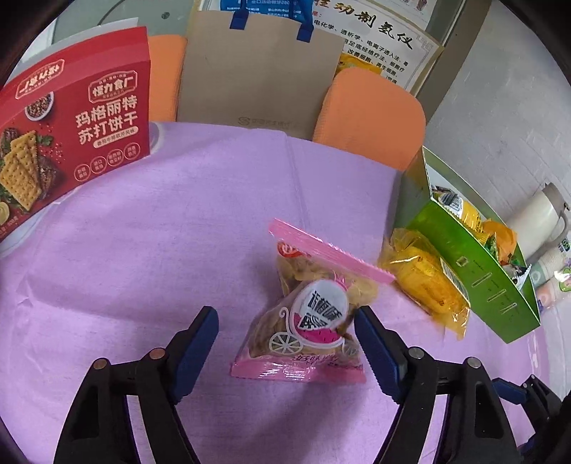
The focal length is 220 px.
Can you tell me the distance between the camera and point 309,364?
4.29 inches

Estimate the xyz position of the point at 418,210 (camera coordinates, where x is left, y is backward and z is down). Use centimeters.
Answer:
(-12.2, -17.6, -3.8)

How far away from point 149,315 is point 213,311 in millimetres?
48

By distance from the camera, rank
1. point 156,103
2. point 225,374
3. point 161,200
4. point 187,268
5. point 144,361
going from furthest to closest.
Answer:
point 156,103 → point 161,200 → point 187,268 → point 225,374 → point 144,361

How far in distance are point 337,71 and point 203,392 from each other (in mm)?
734

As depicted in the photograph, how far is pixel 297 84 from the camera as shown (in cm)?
48.5

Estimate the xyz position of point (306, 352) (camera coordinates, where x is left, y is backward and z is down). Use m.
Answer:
(-0.010, -0.101, 0.050)

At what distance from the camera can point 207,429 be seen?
0.08 m

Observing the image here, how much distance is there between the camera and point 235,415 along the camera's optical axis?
0.09 metres

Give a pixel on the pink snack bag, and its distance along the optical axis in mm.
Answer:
(307, 321), 99 mm

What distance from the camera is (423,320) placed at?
0.17m

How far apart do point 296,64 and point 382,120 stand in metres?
0.29

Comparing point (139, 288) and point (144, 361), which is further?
point (139, 288)

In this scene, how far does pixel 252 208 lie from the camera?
18.1 cm

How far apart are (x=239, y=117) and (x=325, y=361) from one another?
63.5 cm

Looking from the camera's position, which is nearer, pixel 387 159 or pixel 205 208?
pixel 205 208

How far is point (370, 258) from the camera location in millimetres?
188

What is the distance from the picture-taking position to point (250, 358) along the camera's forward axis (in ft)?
0.35
